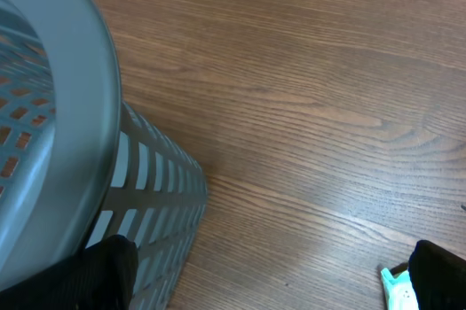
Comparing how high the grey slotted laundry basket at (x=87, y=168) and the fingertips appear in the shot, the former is higher.
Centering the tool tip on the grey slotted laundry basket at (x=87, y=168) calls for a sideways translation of 5 centimeters to the left.
